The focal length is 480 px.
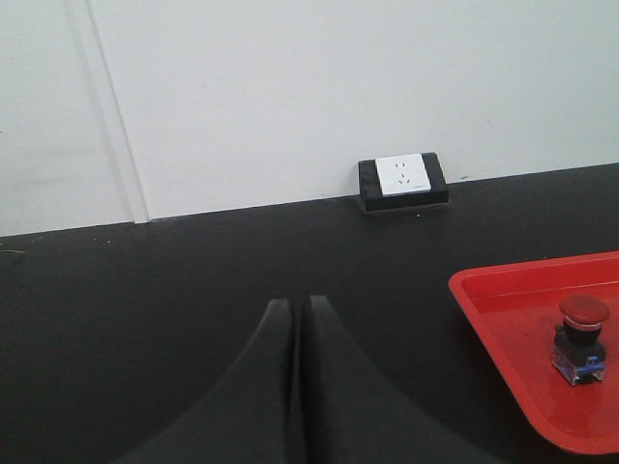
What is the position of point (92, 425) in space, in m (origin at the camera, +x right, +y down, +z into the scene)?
(-0.201, 0.211, 0.469)

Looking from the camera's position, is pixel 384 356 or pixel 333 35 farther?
pixel 333 35

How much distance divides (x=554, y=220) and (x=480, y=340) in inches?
13.03

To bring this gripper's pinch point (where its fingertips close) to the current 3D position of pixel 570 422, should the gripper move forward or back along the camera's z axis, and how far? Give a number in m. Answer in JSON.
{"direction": "forward", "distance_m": 0.276}

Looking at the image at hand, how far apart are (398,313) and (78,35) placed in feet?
2.237

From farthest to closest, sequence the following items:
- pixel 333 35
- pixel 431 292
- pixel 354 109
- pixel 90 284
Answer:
pixel 354 109 > pixel 333 35 > pixel 90 284 > pixel 431 292

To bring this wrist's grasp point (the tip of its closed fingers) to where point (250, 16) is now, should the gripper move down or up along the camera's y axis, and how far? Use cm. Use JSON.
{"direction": "up", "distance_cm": 35.2}

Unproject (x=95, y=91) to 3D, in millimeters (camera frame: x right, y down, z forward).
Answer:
(-356, -207, 842)

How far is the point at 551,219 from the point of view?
74.2cm

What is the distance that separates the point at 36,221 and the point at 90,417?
0.584 metres

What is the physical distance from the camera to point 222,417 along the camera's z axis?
69mm

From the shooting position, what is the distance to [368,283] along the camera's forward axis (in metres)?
0.634

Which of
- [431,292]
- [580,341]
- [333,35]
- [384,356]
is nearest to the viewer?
[580,341]

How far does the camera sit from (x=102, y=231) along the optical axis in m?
0.913

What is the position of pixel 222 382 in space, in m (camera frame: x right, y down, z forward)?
(-0.013, 0.029, 0.080)

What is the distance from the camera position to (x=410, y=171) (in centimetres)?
86.3

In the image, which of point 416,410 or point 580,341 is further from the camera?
point 580,341

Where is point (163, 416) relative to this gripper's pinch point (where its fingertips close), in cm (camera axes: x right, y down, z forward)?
(-13.2, 17.1, 34.9)

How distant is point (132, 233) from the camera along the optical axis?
891mm

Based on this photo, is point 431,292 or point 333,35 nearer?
point 431,292

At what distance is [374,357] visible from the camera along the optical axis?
50.1cm

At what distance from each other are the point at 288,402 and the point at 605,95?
982 mm

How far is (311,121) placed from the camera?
0.877m

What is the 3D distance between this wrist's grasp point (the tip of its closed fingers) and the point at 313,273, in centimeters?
56.4

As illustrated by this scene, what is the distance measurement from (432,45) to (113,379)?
703 mm

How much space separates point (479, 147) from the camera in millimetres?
903

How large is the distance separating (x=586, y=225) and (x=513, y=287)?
0.771ft
